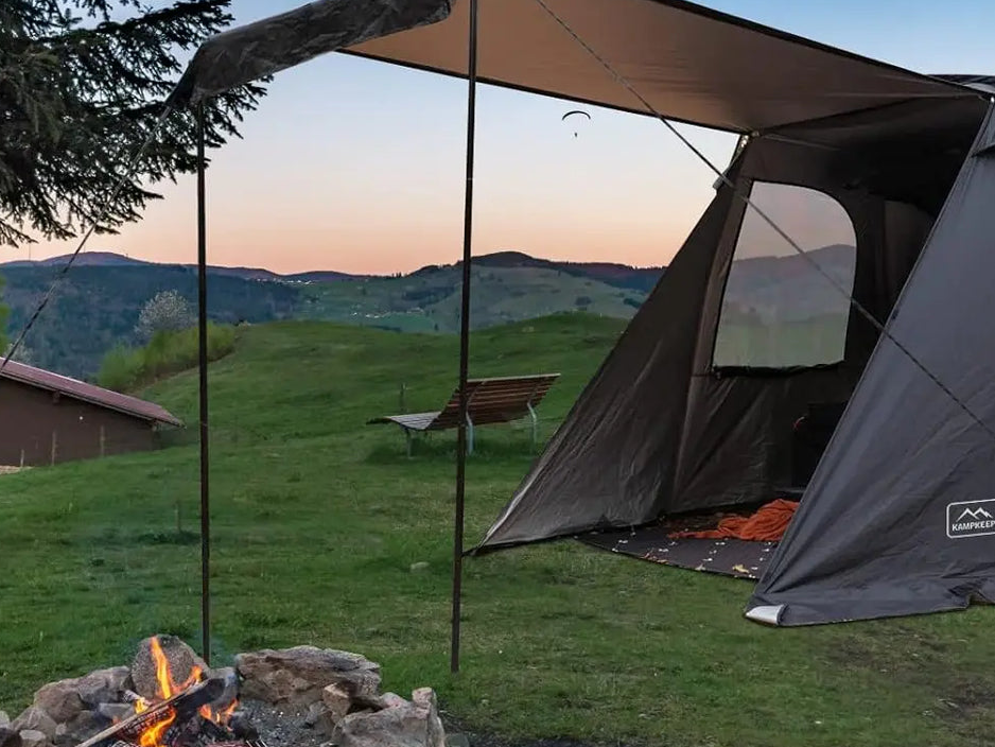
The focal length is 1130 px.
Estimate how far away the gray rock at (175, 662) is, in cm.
349.6
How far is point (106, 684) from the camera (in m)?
3.504
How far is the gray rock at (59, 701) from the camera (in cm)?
344.1
